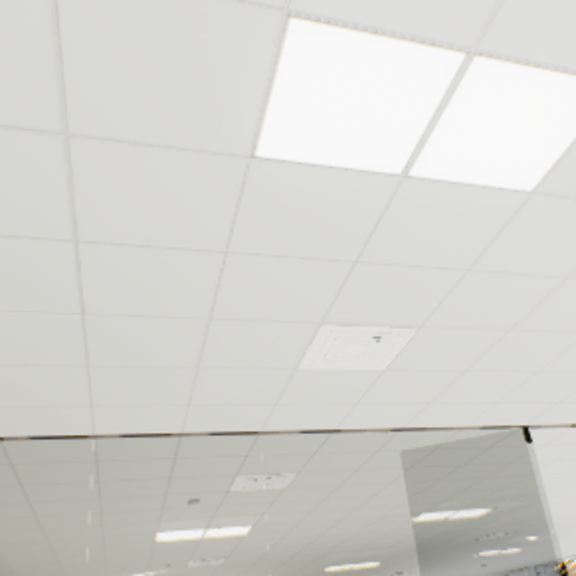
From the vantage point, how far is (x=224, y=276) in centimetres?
250

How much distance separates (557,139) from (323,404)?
89.5 inches

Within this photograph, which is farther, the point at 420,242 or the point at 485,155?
the point at 420,242

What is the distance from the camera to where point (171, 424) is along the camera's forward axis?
12.6 ft

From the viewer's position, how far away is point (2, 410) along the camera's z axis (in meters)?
3.45

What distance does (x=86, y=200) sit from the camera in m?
2.08

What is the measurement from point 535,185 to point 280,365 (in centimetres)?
161

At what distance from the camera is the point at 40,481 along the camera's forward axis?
4598 mm

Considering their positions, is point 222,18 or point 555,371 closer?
point 222,18

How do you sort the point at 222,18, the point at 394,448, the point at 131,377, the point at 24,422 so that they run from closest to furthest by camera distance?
1. the point at 222,18
2. the point at 131,377
3. the point at 24,422
4. the point at 394,448

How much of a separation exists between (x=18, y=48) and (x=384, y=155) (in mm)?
1007

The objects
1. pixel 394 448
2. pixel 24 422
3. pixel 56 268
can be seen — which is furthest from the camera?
pixel 394 448

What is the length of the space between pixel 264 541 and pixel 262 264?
611 centimetres

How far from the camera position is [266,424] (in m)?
4.01

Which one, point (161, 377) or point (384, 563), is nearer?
point (161, 377)

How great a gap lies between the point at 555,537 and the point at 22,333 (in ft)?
35.1

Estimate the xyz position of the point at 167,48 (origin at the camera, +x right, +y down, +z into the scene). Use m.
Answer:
(-0.28, -0.57, 1.63)

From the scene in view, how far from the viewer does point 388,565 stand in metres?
11.3

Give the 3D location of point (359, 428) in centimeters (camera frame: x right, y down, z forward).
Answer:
(50, 97, 425)

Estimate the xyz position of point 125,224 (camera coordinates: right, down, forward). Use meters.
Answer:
(-0.52, -0.20, 2.20)

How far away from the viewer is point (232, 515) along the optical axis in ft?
20.3

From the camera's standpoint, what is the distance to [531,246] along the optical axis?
8.12 feet

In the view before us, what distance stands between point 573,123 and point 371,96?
658mm
